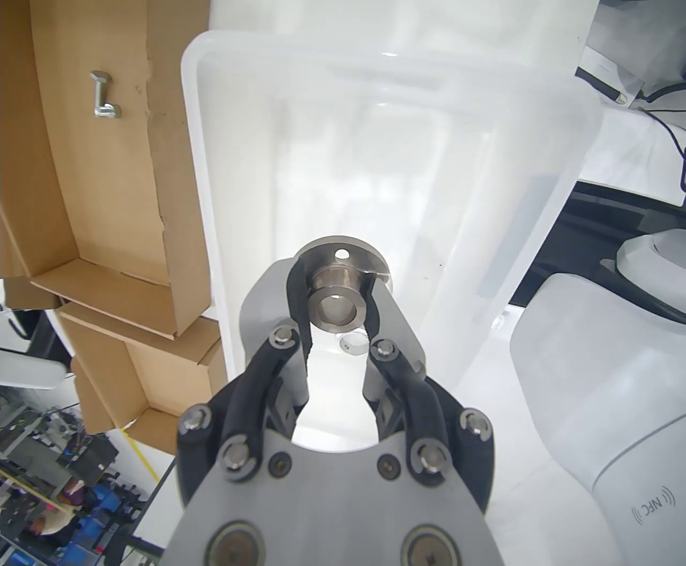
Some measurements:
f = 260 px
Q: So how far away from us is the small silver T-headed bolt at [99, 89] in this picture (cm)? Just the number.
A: 20.8
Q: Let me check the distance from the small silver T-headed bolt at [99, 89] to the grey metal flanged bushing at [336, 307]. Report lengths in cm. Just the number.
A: 29.4
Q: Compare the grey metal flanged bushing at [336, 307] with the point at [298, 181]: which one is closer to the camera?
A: grey metal flanged bushing at [336, 307]
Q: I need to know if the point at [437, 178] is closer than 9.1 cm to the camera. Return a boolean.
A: false
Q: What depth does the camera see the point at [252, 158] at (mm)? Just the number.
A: 227
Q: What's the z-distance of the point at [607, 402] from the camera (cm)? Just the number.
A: 18.5
